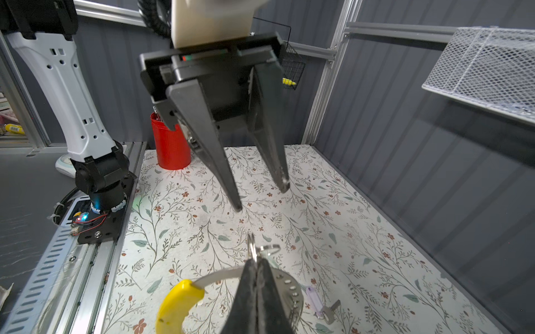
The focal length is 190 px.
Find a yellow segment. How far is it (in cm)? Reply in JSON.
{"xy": [186, 295], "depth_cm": 11.0}
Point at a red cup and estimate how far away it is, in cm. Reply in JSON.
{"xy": [173, 153], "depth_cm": 58.6}
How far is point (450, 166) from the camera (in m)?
0.47
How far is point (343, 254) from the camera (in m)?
0.46
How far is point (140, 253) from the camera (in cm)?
38.6
